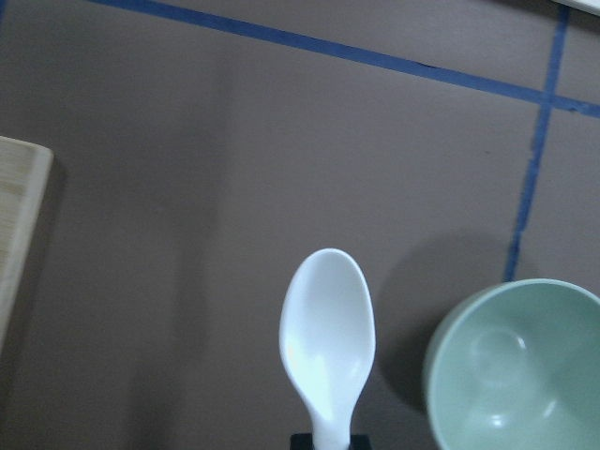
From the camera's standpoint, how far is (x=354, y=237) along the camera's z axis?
0.317m

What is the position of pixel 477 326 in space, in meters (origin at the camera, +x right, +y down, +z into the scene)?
(0.127, 0.071, 0.312)

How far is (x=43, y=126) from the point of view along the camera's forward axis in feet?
0.979

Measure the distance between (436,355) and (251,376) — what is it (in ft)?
0.424

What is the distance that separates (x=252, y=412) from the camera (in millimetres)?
310

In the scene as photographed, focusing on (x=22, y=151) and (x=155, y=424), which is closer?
(x=22, y=151)

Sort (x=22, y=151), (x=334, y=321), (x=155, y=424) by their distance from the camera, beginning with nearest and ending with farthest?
(x=334, y=321) → (x=22, y=151) → (x=155, y=424)

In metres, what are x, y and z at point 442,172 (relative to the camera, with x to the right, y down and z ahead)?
(0.105, -0.040, 0.323)

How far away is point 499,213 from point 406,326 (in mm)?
110

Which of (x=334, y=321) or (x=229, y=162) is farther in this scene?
(x=229, y=162)

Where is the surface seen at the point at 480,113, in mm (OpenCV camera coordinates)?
(134, -85, 326)

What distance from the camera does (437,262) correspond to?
322mm

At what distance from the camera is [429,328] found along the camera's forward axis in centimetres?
32.1

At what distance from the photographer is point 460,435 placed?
0.981 ft

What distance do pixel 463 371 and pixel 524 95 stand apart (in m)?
0.211

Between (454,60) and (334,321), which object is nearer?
(334,321)

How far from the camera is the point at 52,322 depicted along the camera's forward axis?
0.298m

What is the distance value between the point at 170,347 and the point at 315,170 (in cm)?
16.2

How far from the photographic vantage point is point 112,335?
0.990 ft

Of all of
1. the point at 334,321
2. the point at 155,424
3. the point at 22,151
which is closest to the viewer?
the point at 334,321

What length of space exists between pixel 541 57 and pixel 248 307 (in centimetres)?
28.8

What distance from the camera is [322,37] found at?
315mm

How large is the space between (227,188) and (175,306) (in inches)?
3.54
